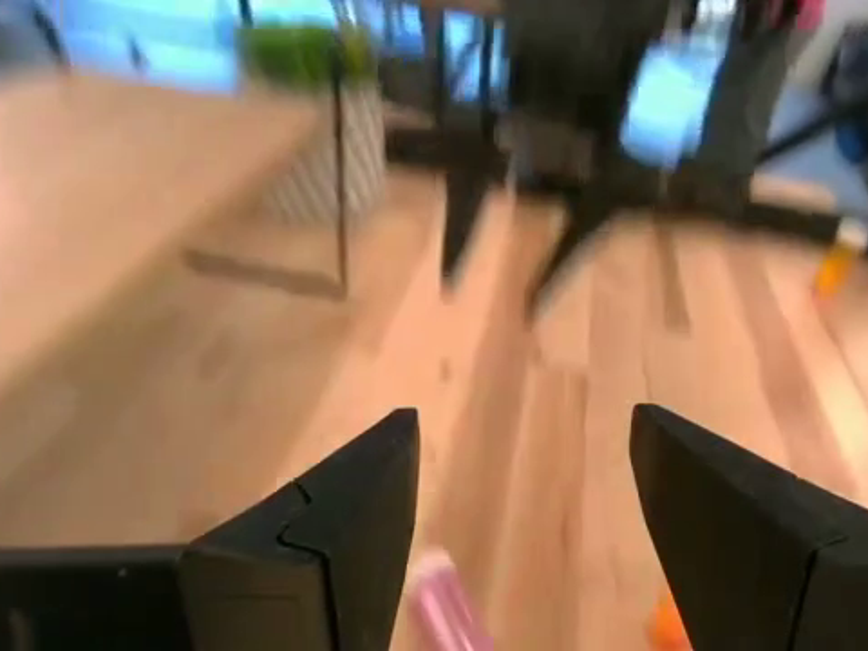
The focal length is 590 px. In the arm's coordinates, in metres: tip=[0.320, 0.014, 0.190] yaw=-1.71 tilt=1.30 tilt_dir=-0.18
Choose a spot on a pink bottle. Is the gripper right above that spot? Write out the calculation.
Pink bottle: at (442, 606)
Spot straight below the gripper: below the picture
Offset right in the picture ≈ 0.002 m
Offset up in the picture ≈ 0.077 m
Picture right, in the arm's axes = (cos(yaw), sin(yaw)) = (cos(-1.71), sin(-1.71)) = (-0.139, -0.990)
Picture up, in the arm's axes = (-sin(yaw), cos(yaw)) = (0.990, -0.139)
Move = offset right × picture right + offset up × picture up = 0.002 × (-0.139, -0.990) + 0.077 × (0.990, -0.139) = (0.076, -0.013) m
Goal = tip + move = (0.320, 0.014) + (0.076, -0.013) = (0.396, 0.001) m
Length of the move = √(0.076² + (-0.013)²) = 0.077 m
Lined up (within 0.02 m)? 0.077 ≥ 0.02, so no
